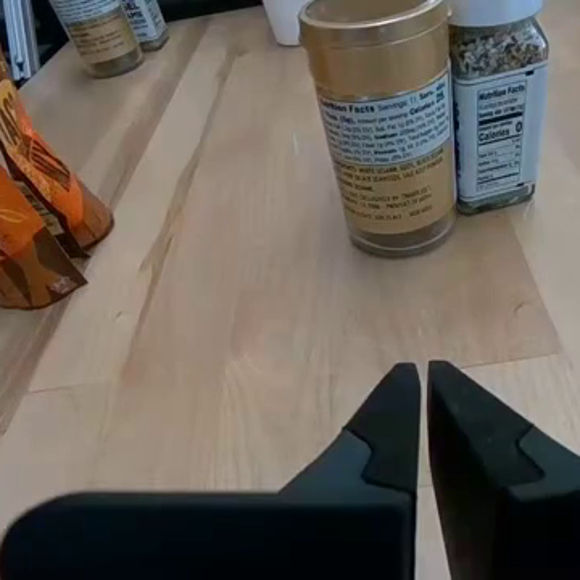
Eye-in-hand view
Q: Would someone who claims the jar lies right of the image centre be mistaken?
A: No.
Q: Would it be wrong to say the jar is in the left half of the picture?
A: Yes.
